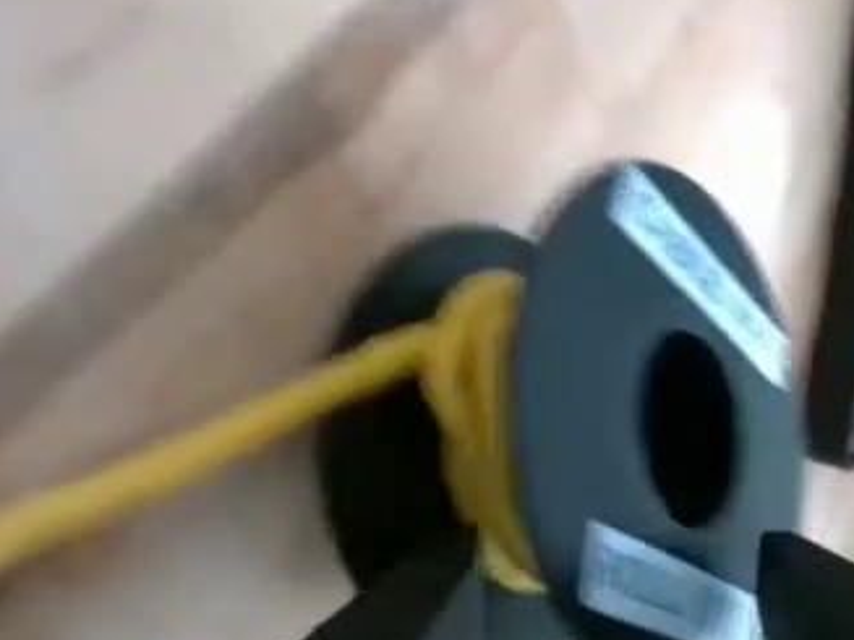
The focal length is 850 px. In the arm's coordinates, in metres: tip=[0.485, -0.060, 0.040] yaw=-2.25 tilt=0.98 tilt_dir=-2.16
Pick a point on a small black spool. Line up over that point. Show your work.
Small black spool: pixel (393, 515)
Where the gripper would land: (627, 560)
Offset right in the picture ≈ -0.009 m
Offset up in the picture ≈ 0.002 m
Picture right, in the arm's axes = (cos(yaw), sin(yaw)) = (cos(-2.25), sin(-2.25)) = (-0.628, -0.778)
Picture up, in the arm's axes = (-sin(yaw), cos(yaw)) = (0.778, -0.628)
Move = offset right × picture right + offset up × picture up = -0.009 × (-0.628, -0.778) + 0.002 × (0.778, -0.628) = (0.007, 0.006) m
New position = tip + move = (0.485, -0.060) + (0.007, 0.006) = (0.492, -0.054) m
Distance to move = √(0.007² + 0.006²) = 0.009 m
Lined up before moving (within 0.02 m)? 0.009 < 0.02, so yes
